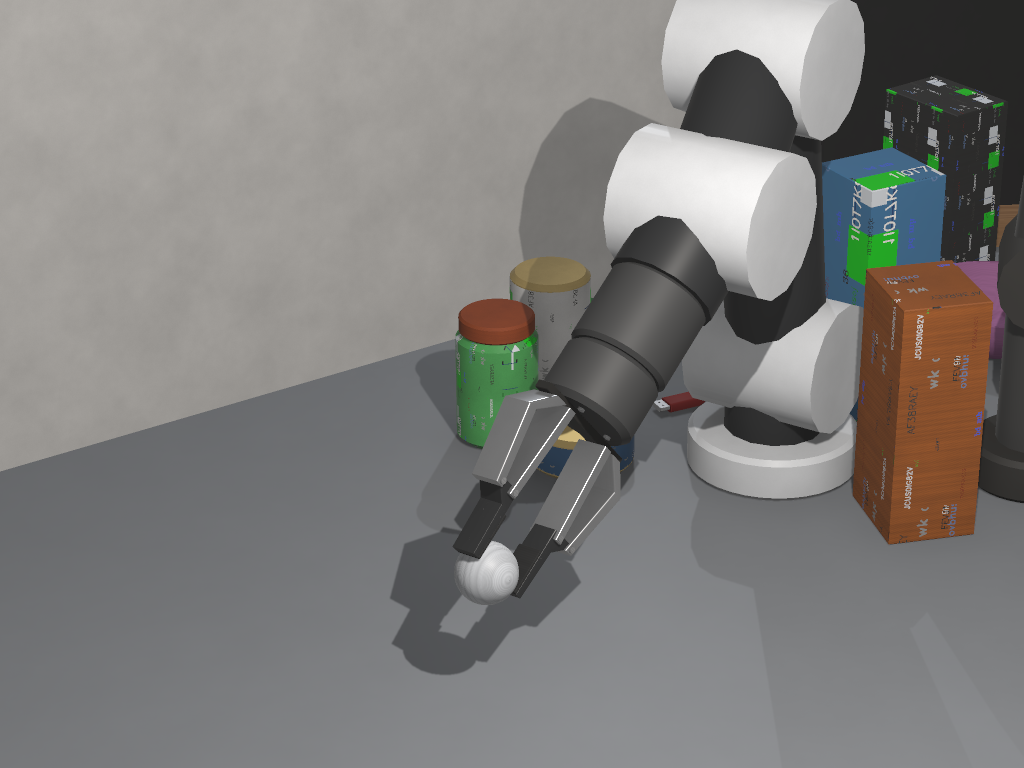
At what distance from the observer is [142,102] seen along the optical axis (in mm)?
2345

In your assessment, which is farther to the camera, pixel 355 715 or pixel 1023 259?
pixel 1023 259

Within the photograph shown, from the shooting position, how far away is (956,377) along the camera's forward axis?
6.124 ft

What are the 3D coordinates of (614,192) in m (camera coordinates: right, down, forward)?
(0.070, -0.131, 1.754)

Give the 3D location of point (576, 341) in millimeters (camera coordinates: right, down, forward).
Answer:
(43, -29, 1717)

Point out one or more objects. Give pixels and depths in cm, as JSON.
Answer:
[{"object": "ball", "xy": [487, 575], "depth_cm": 166.5}, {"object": "plug", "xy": [677, 402], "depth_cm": 211.7}]

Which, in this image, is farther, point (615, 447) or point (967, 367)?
point (615, 447)

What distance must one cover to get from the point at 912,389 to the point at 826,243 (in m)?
0.240

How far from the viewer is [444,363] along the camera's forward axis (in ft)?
7.235

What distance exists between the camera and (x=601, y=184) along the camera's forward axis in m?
2.699

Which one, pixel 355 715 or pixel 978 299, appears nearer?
pixel 355 715

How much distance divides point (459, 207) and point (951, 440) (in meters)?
0.836

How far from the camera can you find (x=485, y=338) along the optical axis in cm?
201.2

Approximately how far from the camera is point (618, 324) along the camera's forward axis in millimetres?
1707

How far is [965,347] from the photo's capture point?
1.857 meters

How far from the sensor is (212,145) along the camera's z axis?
2.405 meters

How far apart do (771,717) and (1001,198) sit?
8.002 feet

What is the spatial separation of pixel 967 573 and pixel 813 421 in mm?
167
